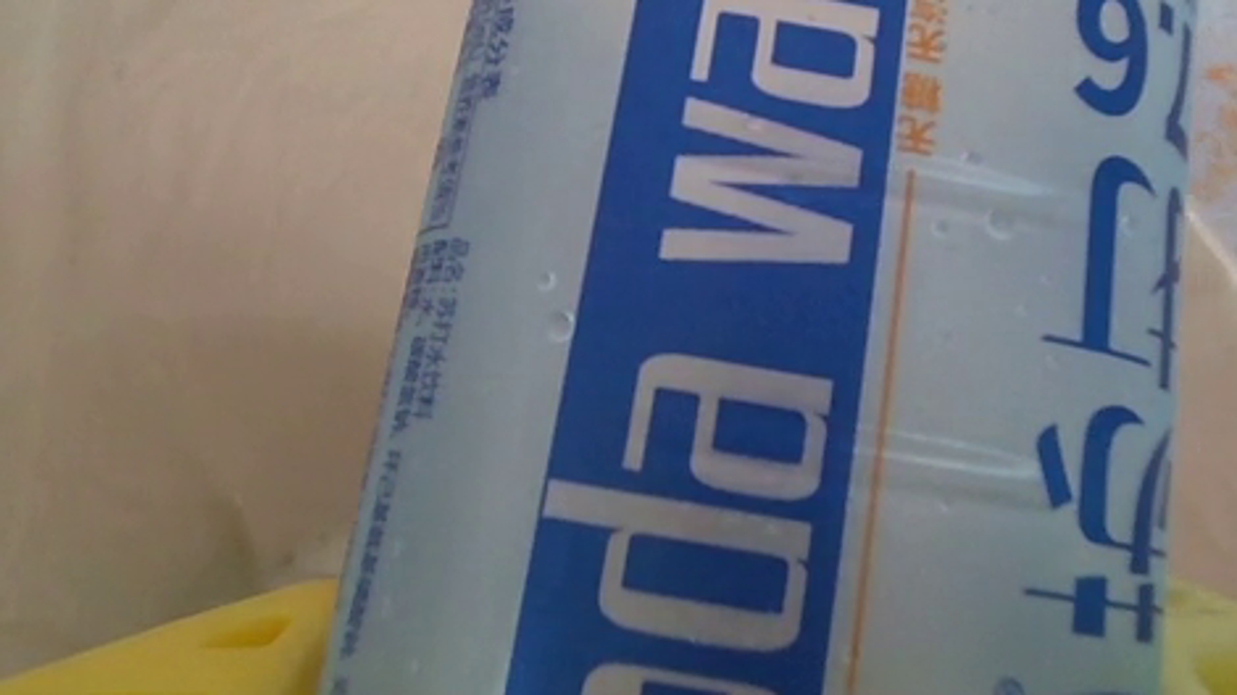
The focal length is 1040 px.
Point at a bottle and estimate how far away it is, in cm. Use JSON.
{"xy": [756, 554], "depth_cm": 5.8}
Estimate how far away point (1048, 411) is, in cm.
6.2
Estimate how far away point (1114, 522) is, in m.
0.062
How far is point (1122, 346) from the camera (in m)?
0.064
